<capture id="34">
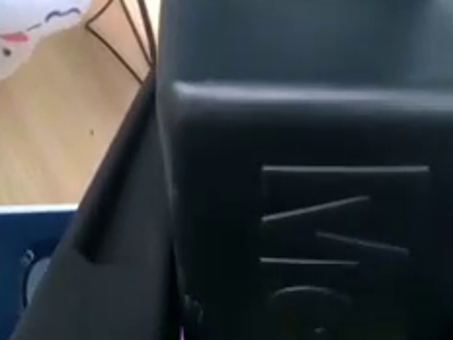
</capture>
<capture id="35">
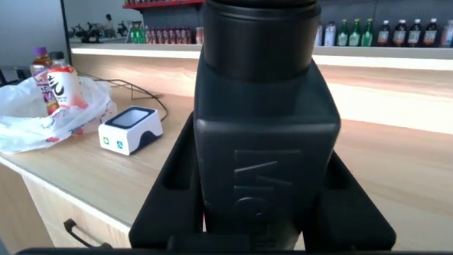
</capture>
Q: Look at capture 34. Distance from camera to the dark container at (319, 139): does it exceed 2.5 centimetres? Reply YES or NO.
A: YES
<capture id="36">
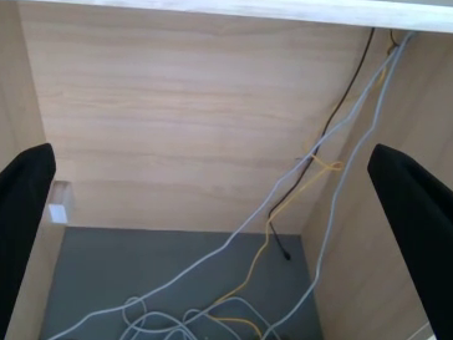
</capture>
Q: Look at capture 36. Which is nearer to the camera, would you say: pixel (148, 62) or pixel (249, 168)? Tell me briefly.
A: That would be pixel (148, 62).
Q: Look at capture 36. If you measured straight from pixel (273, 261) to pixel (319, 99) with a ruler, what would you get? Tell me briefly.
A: I'd say 50.5 centimetres.
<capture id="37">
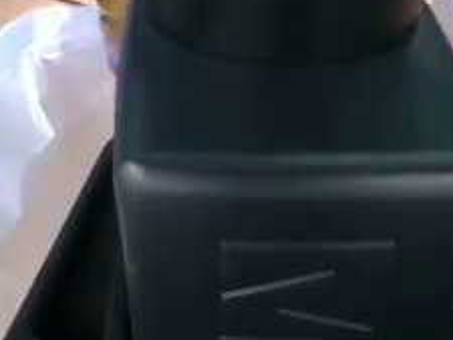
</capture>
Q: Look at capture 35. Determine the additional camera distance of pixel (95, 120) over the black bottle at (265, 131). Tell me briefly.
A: Around 58.1 centimetres deeper.
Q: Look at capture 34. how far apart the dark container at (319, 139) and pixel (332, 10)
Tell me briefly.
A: Somewhere around 1.4 centimetres.
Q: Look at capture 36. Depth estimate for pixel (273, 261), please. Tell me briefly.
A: Around 119.1 centimetres.
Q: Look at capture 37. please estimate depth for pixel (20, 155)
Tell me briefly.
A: Its depth is about 18.8 centimetres.
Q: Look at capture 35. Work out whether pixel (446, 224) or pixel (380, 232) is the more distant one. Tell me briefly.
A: I'd go with pixel (446, 224).
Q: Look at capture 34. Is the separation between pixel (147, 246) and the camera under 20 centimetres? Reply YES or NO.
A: YES
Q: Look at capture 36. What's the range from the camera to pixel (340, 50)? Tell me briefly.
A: I'd say 83.1 centimetres.
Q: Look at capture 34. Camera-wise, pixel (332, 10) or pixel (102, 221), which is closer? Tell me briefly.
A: Pixel (332, 10) is in front.
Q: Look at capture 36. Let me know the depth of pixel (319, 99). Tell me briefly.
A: The camera is 91.2 centimetres from pixel (319, 99).
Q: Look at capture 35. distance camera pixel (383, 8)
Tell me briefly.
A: I'd say 153.6 centimetres.
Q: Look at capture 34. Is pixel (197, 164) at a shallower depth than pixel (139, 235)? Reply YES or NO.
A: YES
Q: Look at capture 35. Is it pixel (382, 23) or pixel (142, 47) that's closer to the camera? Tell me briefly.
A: The closer one is pixel (142, 47).
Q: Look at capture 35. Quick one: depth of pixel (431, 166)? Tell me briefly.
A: Its depth is about 43.2 centimetres.
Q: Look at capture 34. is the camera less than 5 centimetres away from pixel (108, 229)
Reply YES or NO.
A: NO
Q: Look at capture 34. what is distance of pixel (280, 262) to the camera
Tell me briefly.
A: Approximately 7.1 centimetres.
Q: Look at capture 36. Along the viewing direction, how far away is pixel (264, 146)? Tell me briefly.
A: Pixel (264, 146) sits about 99.6 centimetres away.
